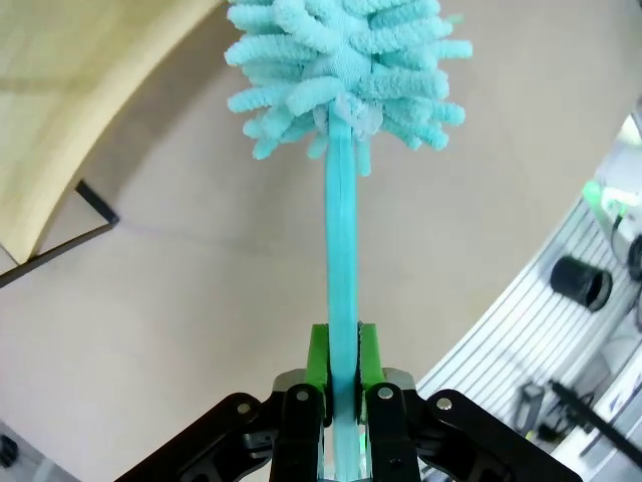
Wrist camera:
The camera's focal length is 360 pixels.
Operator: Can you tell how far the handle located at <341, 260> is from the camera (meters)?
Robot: 0.115
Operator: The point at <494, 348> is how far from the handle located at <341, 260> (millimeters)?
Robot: 603
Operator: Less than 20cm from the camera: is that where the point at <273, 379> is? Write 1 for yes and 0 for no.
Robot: 0
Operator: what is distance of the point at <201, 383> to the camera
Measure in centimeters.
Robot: 37.5
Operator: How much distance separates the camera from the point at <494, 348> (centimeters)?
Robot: 59.9
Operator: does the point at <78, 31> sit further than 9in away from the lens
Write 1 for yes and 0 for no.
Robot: 0
